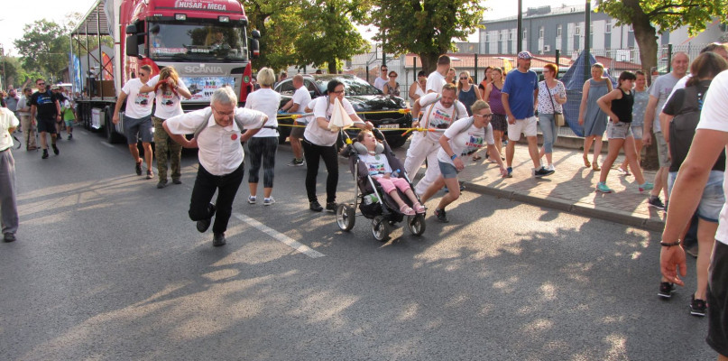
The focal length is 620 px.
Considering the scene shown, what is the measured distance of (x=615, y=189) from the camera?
891 cm

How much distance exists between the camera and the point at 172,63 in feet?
45.0

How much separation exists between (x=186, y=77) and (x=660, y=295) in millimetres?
11499

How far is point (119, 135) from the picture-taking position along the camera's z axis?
17.4 meters

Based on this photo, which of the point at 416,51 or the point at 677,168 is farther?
the point at 416,51

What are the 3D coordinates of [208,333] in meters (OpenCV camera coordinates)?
(-1.07, 1.05, 4.27)

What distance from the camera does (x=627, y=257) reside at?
235 inches

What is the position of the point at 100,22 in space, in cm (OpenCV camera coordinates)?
(-771, -463, 1812)

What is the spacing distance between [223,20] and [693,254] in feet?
37.9

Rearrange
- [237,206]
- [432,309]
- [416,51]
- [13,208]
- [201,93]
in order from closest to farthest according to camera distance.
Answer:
[432,309] → [13,208] → [237,206] → [201,93] → [416,51]

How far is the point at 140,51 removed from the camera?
14.0 meters

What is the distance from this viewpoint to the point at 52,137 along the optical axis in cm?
1508

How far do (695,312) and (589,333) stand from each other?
890 mm

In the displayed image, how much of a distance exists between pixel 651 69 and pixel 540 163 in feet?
12.7

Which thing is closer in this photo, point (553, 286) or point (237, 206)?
point (553, 286)

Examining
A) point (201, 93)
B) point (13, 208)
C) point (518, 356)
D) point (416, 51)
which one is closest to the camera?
point (518, 356)

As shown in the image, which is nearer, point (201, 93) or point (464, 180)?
point (464, 180)

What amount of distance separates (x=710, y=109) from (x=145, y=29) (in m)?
13.1

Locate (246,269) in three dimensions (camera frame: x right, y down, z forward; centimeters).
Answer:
(-109, 82, 574)

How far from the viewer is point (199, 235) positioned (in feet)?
23.1

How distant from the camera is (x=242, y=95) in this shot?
48.8ft

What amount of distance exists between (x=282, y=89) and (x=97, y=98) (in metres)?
6.23

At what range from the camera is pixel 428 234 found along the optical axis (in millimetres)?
6988
